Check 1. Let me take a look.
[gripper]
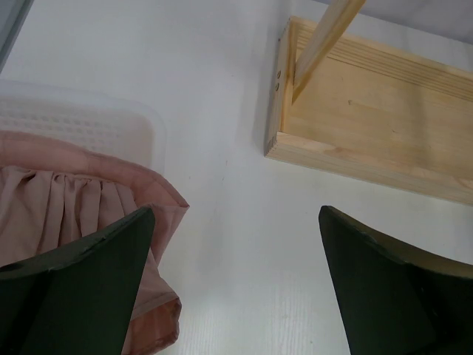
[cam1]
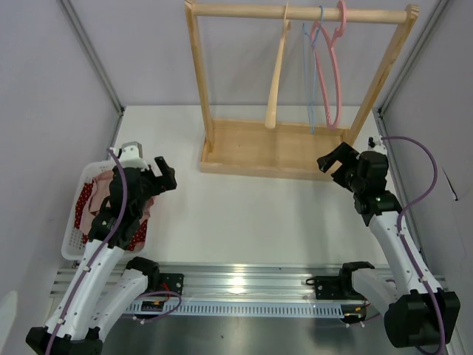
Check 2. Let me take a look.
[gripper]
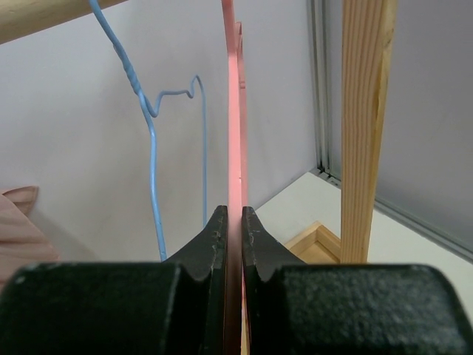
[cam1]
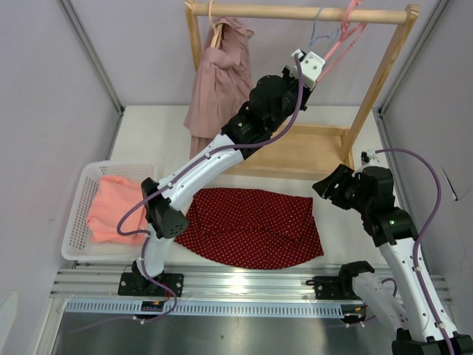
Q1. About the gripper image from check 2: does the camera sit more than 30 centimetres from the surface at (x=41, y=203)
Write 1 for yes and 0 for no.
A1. 1

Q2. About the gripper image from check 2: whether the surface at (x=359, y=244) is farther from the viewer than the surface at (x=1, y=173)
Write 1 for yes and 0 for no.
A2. 1

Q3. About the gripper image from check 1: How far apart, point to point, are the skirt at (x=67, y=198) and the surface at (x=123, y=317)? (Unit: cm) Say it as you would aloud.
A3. sixteen centimetres

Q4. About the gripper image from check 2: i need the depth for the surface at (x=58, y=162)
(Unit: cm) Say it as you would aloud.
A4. forty-three centimetres

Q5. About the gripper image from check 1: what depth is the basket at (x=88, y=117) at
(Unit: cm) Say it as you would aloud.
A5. thirty-four centimetres

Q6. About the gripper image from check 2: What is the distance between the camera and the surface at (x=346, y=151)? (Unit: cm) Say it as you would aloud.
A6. thirty-six centimetres

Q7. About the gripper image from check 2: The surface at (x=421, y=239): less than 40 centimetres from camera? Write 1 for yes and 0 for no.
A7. 0

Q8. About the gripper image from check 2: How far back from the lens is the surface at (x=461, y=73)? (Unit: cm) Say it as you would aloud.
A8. forty-five centimetres

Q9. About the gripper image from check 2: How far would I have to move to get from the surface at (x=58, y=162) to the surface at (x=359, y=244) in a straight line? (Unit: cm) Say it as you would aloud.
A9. forty-eight centimetres

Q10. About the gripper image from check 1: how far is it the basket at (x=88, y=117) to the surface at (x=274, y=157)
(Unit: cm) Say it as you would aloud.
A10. twenty-five centimetres

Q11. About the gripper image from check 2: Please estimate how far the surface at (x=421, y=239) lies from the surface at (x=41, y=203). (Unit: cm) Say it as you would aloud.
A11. seventy-one centimetres

